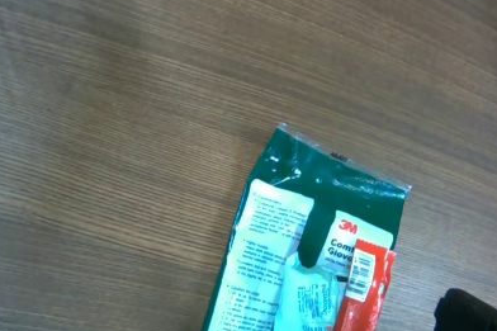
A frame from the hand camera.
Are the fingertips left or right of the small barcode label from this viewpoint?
left
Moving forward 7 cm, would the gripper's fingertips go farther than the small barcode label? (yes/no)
no
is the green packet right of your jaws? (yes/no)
yes
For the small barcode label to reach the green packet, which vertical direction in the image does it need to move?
up
